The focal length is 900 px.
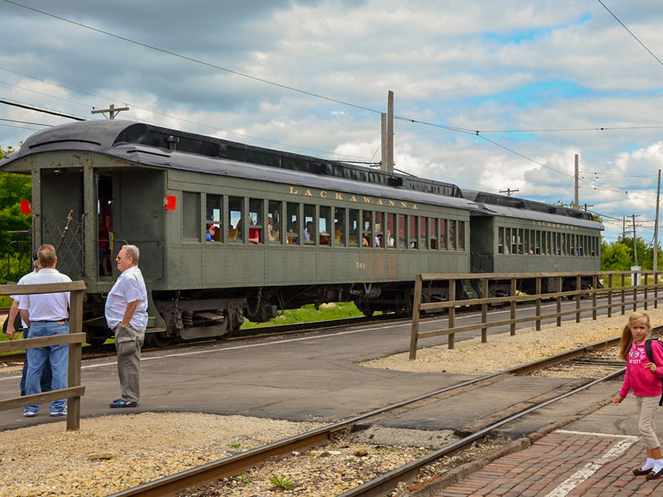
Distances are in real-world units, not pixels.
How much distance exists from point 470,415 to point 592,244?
3346 cm

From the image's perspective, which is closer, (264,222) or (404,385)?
(404,385)

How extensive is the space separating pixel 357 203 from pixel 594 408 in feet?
39.6

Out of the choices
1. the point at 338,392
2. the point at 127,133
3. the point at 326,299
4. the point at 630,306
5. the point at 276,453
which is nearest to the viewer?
the point at 276,453

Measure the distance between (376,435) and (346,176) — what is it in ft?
45.8

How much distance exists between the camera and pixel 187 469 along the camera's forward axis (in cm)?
640

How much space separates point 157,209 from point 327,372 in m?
4.63

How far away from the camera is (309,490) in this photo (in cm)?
610

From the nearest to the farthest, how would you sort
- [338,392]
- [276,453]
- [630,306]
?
[276,453]
[338,392]
[630,306]

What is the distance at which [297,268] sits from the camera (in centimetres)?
1861

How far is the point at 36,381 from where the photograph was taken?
876 centimetres

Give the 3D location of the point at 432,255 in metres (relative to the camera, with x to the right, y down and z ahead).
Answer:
(2.80, 0.19, 24.88)

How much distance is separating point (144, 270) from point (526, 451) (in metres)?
9.42

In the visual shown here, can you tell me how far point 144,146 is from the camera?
15.1m

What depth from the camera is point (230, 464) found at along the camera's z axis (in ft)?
21.5

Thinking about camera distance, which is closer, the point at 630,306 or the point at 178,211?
the point at 178,211

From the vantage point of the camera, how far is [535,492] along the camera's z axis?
5.85 meters

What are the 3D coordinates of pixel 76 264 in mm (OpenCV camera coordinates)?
(-4260, 274, 15070)

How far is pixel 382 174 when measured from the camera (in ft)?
75.8

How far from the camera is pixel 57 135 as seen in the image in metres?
15.3

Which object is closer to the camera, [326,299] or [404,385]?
[404,385]

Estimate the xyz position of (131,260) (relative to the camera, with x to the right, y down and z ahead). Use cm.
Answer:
(-204, 13, 918)

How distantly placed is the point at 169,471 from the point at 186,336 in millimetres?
9945
